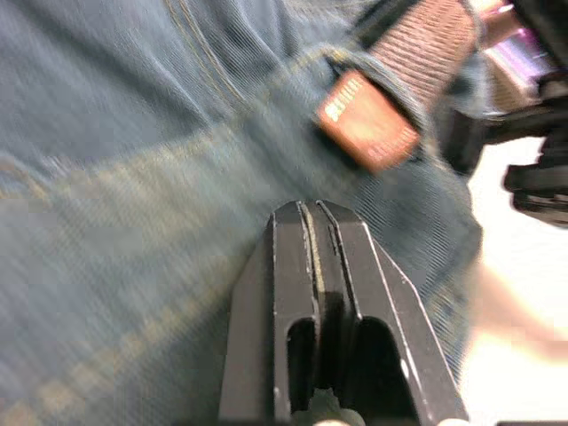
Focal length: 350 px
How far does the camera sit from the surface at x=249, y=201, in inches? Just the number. 3.9
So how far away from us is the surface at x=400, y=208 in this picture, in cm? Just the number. 11.7
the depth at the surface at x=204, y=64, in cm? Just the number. 10.6
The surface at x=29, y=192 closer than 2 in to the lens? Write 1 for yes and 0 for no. 0
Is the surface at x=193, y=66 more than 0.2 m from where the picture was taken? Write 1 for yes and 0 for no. 0
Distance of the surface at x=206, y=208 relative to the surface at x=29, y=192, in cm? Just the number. 4.0
